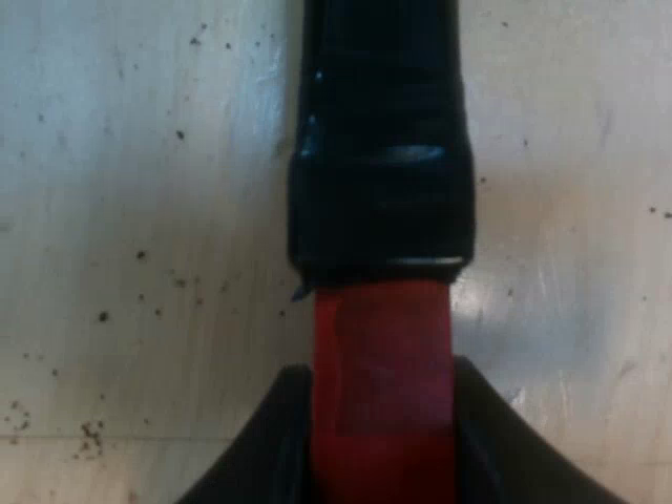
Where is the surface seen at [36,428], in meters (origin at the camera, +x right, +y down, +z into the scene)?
(-0.060, 0.032, 0.126)

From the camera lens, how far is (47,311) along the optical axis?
0.402ft

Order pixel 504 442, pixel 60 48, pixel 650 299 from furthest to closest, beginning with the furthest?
pixel 650 299
pixel 60 48
pixel 504 442

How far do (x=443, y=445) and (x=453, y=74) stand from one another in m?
0.06

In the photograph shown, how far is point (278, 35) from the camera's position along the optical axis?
0.390 feet

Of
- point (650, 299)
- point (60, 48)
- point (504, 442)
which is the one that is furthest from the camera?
point (650, 299)

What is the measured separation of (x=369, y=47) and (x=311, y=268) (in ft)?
0.11

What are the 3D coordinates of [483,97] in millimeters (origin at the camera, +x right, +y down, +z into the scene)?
(27, -33, 125)

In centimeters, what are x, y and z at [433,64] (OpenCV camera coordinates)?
(1.3, -3.0, 9.4)

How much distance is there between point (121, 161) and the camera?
0.12 m

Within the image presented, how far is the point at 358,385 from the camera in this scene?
3.68 inches

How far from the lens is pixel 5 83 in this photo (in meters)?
0.12

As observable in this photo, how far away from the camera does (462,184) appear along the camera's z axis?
0.299ft

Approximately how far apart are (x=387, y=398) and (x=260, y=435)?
0.062ft

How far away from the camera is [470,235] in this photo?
91mm

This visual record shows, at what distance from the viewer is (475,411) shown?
3.75 inches

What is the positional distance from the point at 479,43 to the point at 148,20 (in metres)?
0.06

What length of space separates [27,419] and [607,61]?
5.27 inches

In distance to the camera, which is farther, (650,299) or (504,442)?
(650,299)

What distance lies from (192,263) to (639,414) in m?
0.10

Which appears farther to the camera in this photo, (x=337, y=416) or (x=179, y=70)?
(x=179, y=70)

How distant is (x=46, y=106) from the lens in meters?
0.12

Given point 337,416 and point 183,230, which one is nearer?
point 337,416
